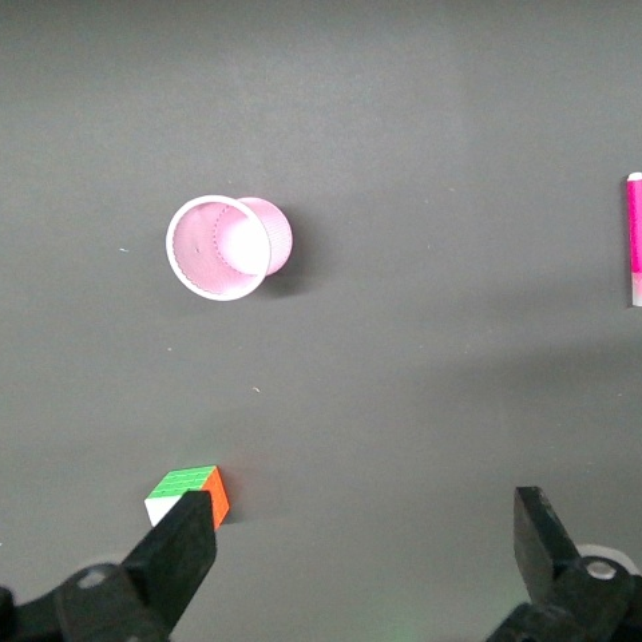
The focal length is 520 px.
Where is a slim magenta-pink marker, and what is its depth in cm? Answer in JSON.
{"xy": [637, 186], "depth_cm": 49.4}
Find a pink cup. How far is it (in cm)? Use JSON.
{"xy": [226, 241], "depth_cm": 51.0}
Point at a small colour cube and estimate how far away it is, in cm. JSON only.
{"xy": [202, 478], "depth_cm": 58.2}
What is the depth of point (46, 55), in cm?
49.3
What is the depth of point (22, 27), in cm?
48.8
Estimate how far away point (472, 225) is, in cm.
51.9
